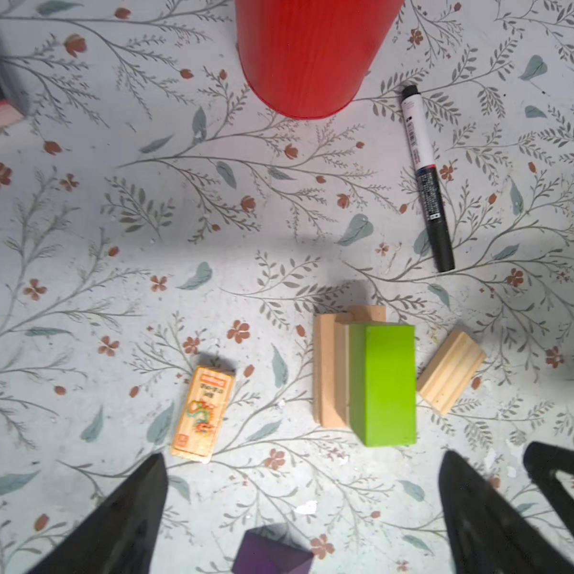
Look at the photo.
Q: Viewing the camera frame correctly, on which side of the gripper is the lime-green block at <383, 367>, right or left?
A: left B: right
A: B
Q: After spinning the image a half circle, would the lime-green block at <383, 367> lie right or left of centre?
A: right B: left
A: B
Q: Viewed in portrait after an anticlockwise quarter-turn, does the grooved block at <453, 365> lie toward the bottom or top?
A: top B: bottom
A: A
